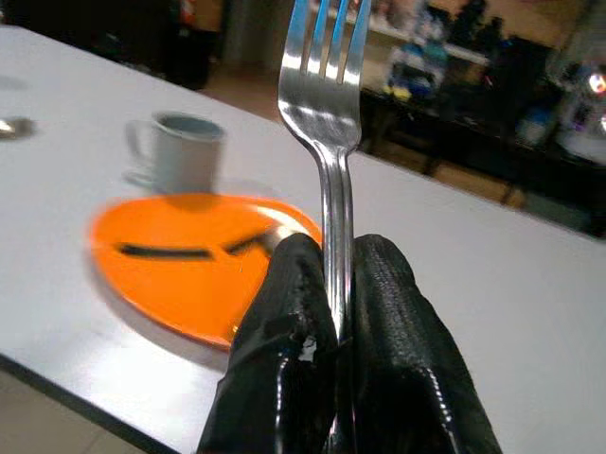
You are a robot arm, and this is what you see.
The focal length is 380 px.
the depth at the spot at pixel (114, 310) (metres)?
It's about 0.259 metres away.
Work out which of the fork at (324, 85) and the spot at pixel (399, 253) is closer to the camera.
It looks like the spot at pixel (399, 253) is nearer.
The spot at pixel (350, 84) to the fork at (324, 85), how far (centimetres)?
1.0 centimetres
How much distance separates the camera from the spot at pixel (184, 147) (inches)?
It's about 14.9 inches away.
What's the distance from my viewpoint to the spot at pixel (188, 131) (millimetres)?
That's 438 millimetres.
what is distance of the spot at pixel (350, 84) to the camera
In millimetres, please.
Somewhere near 127 millimetres.
